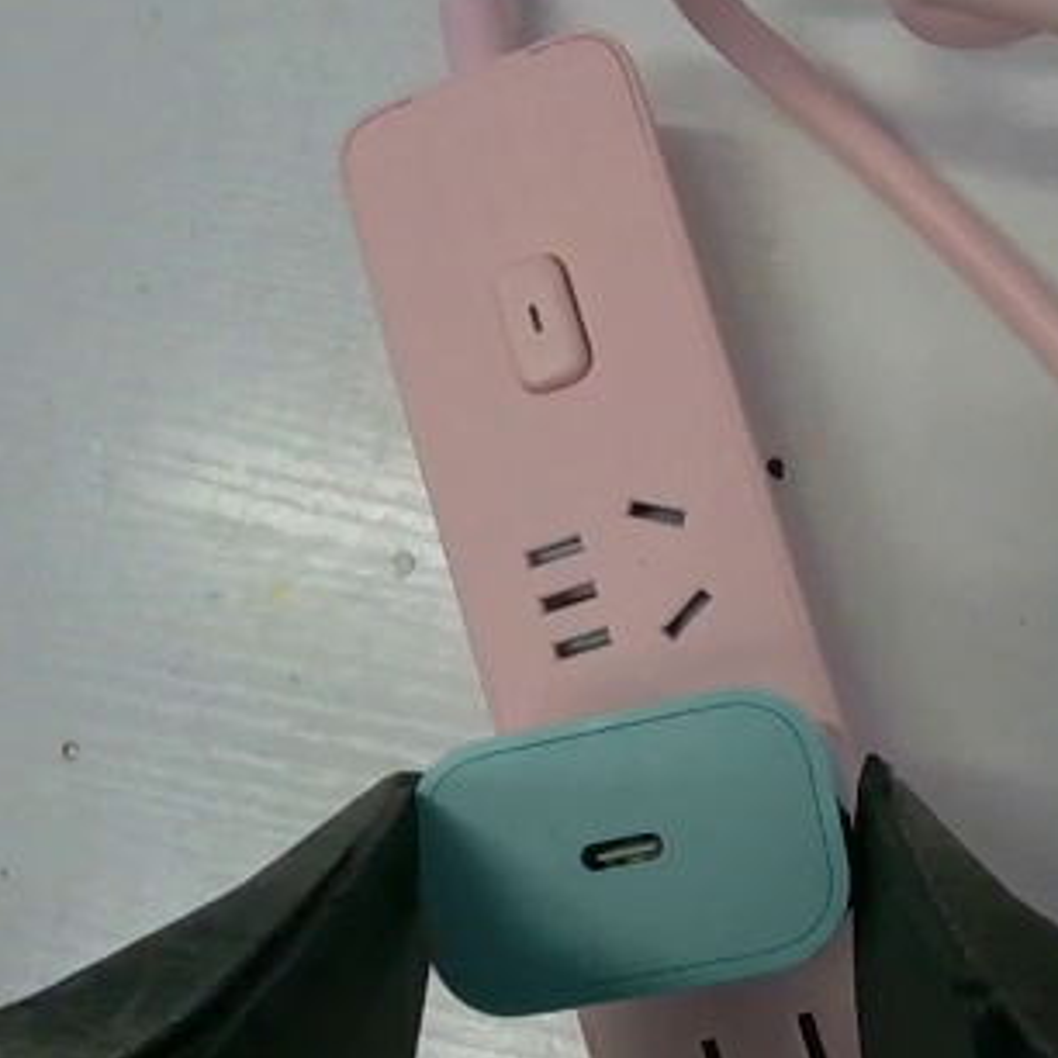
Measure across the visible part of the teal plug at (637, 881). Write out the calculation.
True span ≈ 2.7 cm
Edges: (609, 718), (656, 990)
Span in pixels = √((656 - 609)² + (990 - 718)²) = 276 px
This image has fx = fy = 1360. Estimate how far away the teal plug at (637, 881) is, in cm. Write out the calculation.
Depth = focal length × true span / span in pixels = 1360 × 2.7 / 276 = 13.3 cm
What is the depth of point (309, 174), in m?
0.203
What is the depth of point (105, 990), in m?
0.089
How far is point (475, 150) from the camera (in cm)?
17.2
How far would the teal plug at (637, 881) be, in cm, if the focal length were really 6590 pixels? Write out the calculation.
Depth = focal length × true span / span in pixels = 6590 × 2.7 / 276 = 64.5 cm
